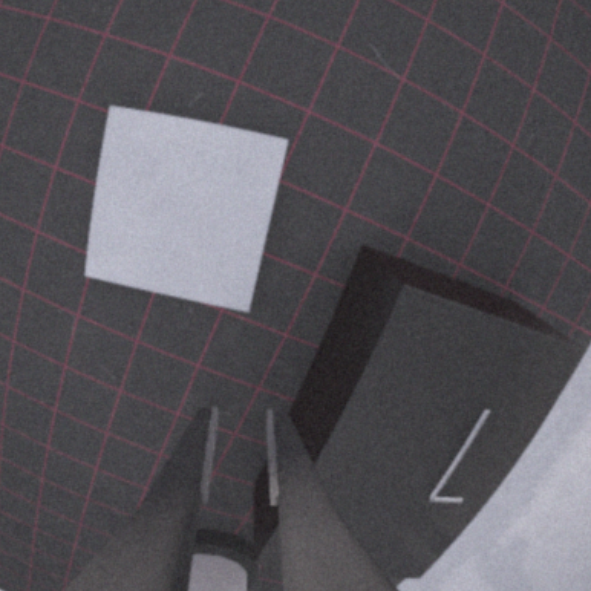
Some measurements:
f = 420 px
Prompt: How far is it from the fingertips to the tile at (182,207)?
1. 2.0 centimetres
2. 7.1 centimetres
3. 13.3 centimetres
4. 3.8 centimetres
Response: 3. 13.3 centimetres

Prompt: remaining end effector advance to point (207,176)?
1. 11.8 centimetres
2. 18.8 centimetres
Response: 1. 11.8 centimetres

Prompt: In 3D, how far are the fingertips from the hex key?
1. 14.3 centimetres
2. 8.3 centimetres
3. 24.7 centimetres
Response: 1. 14.3 centimetres

Prompt: Which way, and how far, should the hand shift sideways to be centered on the box at (417,408)?
1. right: 8.1 centimetres
2. left: 8.1 centimetres
Response: 1. right: 8.1 centimetres

Prompt: How far apart sideways are the gripper tips and point (449,348), and in what direction?
1. left: 9.2 centimetres
2. right: 9.2 centimetres
Response: 2. right: 9.2 centimetres

Prompt: How far are you from point (241,25)? Measure from the fingertips.
1. 42.7 centimetres
2. 19.6 centimetres
3. 9.0 centimetres
4. 4.1 centimetres
Response: 2. 19.6 centimetres

Prompt: Compute the distance along the gripper's forward axis from the finger tips to the box at (417,408).
1. 7.7 centimetres
2. 5.2 centimetres
Response: 2. 5.2 centimetres

Prompt: Left or right of the claw is point (207,176)?
1. left
2. right
Response: 1. left

